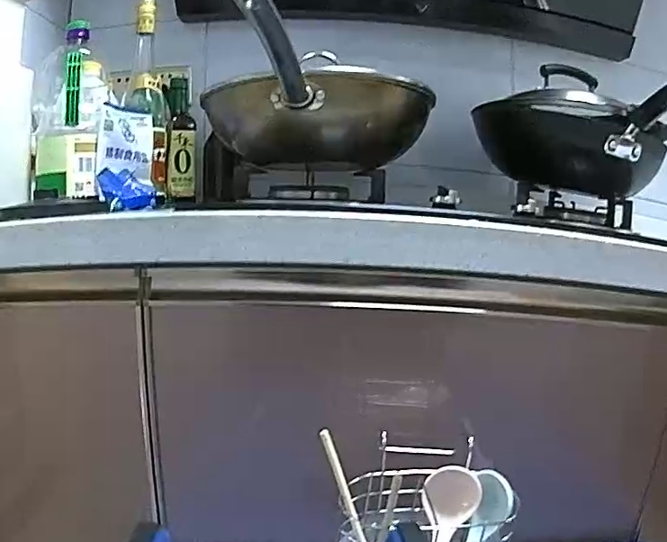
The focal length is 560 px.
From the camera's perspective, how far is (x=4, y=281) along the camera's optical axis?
18.57 inches

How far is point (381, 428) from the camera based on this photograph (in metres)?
0.505

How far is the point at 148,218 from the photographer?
0.464 metres

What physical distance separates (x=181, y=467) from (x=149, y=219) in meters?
0.243

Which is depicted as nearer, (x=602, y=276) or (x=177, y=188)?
(x=602, y=276)

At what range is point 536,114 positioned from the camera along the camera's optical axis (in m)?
0.690

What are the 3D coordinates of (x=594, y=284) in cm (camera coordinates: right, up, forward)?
(25.0, -0.3, 49.0)

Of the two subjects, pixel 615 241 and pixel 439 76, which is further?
pixel 439 76

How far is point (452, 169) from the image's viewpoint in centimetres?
103.5

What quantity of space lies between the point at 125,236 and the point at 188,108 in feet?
1.855

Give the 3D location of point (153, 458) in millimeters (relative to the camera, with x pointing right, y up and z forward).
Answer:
(-178, -182, 501)

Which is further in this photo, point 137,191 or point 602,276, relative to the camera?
point 137,191

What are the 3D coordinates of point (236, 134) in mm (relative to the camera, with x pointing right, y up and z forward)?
(-122, 181, 701)

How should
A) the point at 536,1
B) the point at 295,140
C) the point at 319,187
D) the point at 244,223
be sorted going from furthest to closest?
the point at 536,1 → the point at 319,187 → the point at 295,140 → the point at 244,223

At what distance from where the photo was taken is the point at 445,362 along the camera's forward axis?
0.498 metres

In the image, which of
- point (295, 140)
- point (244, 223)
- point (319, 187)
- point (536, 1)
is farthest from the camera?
point (536, 1)

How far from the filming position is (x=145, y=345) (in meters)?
0.486

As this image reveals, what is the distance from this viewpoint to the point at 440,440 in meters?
0.510

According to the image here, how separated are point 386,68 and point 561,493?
0.790 meters

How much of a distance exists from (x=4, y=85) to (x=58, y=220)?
0.910ft

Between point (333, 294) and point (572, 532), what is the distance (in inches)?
15.13

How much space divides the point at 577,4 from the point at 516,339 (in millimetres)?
774

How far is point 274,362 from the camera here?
49.3 centimetres
